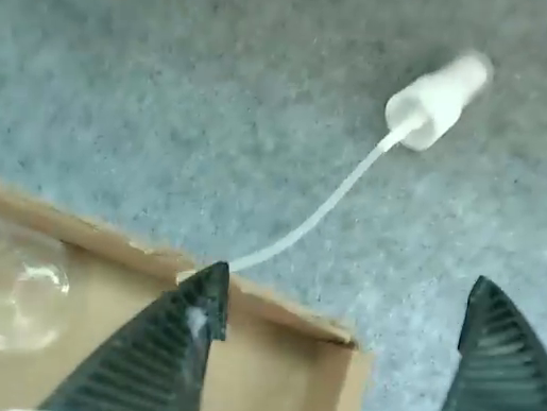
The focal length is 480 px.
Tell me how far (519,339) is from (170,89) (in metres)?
0.15

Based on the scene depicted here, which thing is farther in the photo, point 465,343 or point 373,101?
point 373,101

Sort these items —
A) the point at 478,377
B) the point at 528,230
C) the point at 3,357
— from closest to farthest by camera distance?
1. the point at 478,377
2. the point at 3,357
3. the point at 528,230

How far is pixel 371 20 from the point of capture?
0.652ft

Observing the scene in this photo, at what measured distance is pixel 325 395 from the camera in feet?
0.47

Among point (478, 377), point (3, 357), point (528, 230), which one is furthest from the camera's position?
point (528, 230)

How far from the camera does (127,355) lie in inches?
3.61

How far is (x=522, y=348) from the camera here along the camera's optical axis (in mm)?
93

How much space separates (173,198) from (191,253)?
2.2 cm

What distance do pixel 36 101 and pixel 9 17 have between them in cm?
3.9

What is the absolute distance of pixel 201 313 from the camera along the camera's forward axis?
0.11 m

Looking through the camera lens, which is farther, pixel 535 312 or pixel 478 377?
pixel 535 312

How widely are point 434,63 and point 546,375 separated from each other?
14.2 cm

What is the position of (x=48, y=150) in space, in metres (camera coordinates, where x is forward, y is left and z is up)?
(0.180, 0.085, 0.021)

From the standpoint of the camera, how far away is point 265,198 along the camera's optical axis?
0.18 metres

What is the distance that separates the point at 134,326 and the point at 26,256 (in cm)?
9.1

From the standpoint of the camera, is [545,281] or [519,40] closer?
[545,281]

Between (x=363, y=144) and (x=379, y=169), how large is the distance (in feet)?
0.04

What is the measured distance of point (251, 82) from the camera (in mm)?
190

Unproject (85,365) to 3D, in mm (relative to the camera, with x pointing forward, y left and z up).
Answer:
(88, 34, -29)

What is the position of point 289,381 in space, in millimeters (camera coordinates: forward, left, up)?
(165, -5, -60)

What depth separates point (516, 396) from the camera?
0.08m

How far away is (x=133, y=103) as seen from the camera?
18.6 cm
